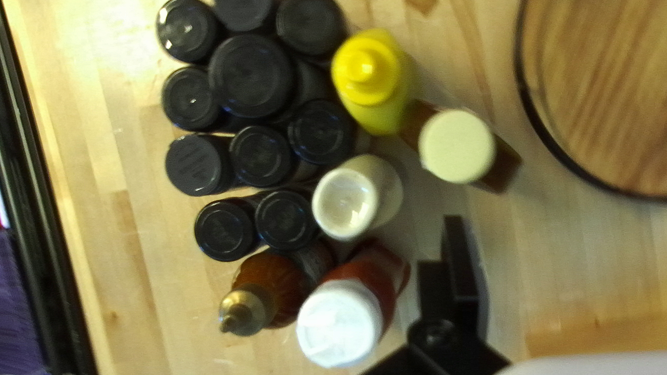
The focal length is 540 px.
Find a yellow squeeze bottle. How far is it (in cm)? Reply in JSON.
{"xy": [371, 61], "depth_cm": 30.7}
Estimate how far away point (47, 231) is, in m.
0.505
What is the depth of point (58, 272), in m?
0.509
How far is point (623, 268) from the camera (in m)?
0.460
